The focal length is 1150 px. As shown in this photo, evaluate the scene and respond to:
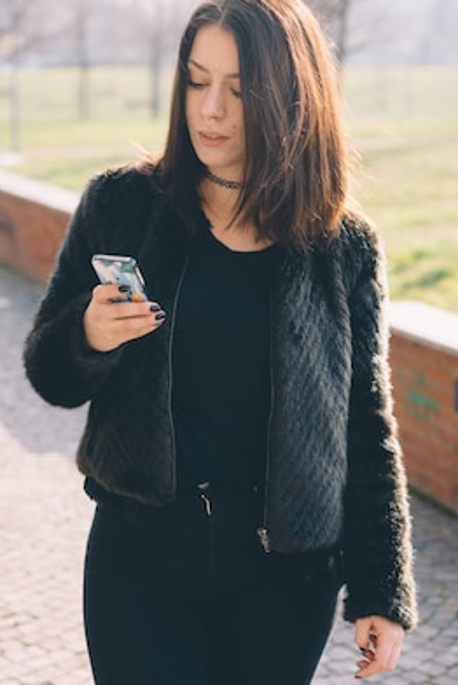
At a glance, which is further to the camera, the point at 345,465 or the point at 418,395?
the point at 418,395

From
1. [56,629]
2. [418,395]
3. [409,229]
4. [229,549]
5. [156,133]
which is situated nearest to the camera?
[229,549]

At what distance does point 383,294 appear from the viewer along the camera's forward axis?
2.34m

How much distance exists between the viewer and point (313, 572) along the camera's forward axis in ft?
7.13

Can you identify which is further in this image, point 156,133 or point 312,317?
point 156,133

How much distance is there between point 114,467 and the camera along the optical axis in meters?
2.13

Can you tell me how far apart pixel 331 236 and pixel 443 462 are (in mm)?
3317

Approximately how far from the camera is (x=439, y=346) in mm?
5240

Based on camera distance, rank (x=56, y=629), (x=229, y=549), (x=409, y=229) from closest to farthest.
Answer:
(x=229, y=549)
(x=56, y=629)
(x=409, y=229)

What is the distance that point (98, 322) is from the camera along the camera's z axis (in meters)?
2.03

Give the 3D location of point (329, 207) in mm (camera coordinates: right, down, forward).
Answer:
(199, -269, 2277)

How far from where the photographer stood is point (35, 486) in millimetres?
5763

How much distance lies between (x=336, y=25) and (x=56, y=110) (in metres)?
27.7

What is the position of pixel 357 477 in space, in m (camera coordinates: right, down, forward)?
(0.25, 0.27, 2.27)

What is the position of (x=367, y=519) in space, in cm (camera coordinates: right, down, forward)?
(27, 35, 225)

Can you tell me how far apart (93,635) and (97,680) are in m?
0.09

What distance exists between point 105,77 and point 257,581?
61903 millimetres

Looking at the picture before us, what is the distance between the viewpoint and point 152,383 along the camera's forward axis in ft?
6.89

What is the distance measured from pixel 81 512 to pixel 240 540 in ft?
11.2

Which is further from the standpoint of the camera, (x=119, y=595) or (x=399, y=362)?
(x=399, y=362)

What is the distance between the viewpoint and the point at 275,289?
7.09ft

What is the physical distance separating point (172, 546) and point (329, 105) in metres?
0.91

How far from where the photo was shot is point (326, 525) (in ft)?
7.09
